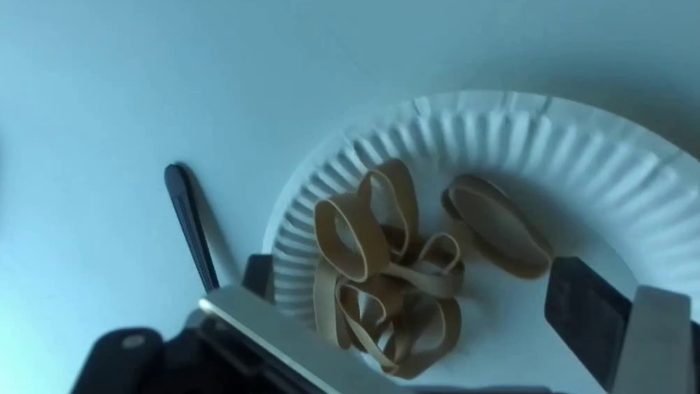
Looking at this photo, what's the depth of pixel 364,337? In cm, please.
I'd say 23.9cm.
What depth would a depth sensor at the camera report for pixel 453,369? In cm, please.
About 26.6cm from the camera.
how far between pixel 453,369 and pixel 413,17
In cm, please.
That's roughly 17.2cm.
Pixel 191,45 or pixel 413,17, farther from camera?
I'd go with pixel 191,45.
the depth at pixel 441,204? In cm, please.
I'd say 22.8cm.
